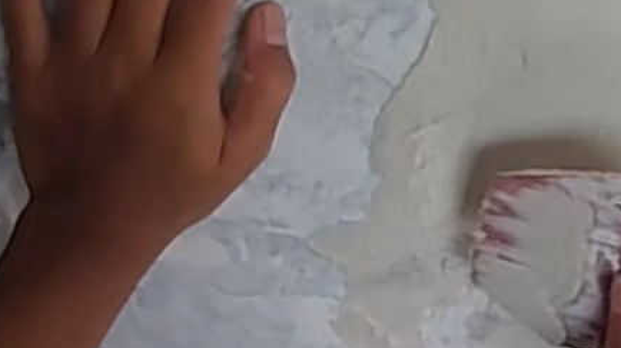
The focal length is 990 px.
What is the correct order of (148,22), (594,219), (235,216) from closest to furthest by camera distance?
(148,22) < (594,219) < (235,216)

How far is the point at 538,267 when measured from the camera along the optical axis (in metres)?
0.409

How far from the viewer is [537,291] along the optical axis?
0.418m

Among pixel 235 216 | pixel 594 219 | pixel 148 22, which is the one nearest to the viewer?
pixel 148 22

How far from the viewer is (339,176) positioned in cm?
42.0

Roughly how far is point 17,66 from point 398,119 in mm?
149

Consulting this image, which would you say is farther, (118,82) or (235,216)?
(235,216)

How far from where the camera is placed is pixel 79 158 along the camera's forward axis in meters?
0.374

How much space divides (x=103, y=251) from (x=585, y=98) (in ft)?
0.651

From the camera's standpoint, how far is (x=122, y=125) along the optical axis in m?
0.361

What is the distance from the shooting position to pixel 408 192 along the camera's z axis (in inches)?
16.76

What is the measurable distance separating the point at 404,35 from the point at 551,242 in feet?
0.338

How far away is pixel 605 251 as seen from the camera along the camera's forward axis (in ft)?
1.280

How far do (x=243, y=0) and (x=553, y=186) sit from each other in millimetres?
136

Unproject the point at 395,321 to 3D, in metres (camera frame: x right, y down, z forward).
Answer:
(0.041, 0.071, 0.482)

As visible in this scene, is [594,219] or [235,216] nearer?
[594,219]

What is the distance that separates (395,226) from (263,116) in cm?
10.1

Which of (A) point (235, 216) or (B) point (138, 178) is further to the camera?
(A) point (235, 216)

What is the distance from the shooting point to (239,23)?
0.368 metres

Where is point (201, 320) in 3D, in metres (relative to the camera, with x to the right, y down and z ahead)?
(-0.053, 0.071, 0.480)

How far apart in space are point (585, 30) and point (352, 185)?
0.377 ft

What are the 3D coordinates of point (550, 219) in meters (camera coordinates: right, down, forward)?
(0.094, 0.018, 0.390)

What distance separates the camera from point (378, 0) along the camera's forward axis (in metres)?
0.365
